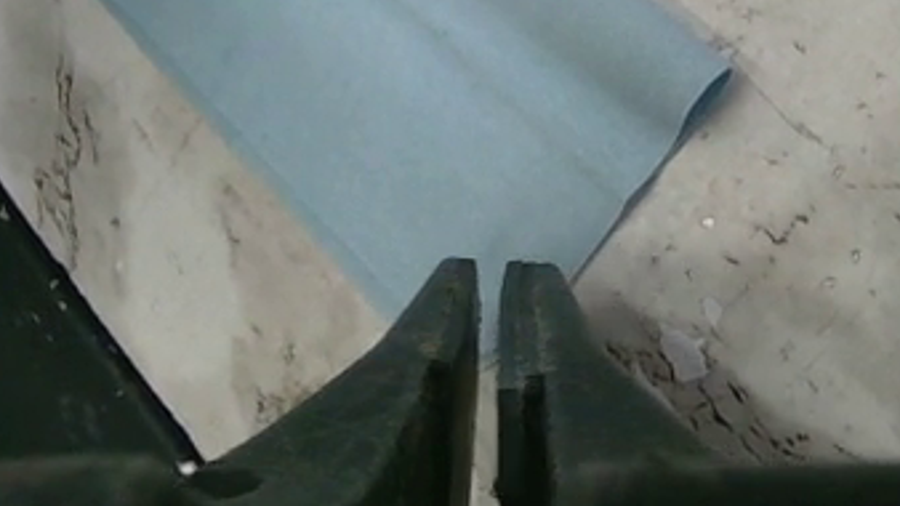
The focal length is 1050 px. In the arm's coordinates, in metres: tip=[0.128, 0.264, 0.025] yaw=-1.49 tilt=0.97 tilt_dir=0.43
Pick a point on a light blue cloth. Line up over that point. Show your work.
Light blue cloth: at (395, 33)
Going straight down, the gripper lands at: (536, 269)
Offset right in the image ≈ -0.025 m
Offset up in the image ≈ 0.038 m
Image right, in the arm's axes = (cos(yaw), sin(yaw)) = (cos(-1.49), sin(-1.49)) = (0.081, -0.997)
Image up, in the arm's axes = (-sin(yaw), cos(yaw)) = (0.997, 0.081)
Move = offset right × image right + offset up × image up = -0.025 × (0.081, -0.997) + 0.038 × (0.997, 0.081) = (0.036, 0.028) m
Goal = tip + move = (0.128, 0.264) + (0.036, 0.028) = (0.164, 0.292) m
Length of the move = √(0.036² + 0.028²) = 0.046 m
Lined up to begin with (within 0.02 m)? 0.046 ≥ 0.02, so no
